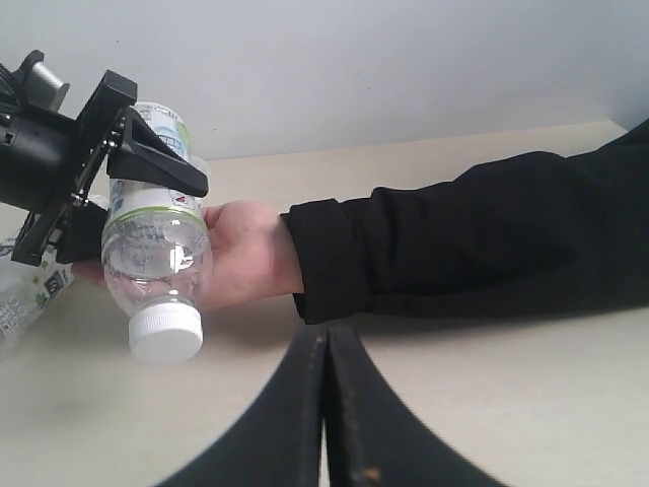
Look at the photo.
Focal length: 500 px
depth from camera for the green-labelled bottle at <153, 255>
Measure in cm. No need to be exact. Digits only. 25
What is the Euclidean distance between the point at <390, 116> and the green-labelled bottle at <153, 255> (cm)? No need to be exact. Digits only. 46
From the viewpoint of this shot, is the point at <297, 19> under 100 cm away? yes
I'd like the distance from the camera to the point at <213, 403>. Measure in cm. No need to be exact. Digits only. 33
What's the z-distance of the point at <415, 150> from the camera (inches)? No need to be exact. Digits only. 25
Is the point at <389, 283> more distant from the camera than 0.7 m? no
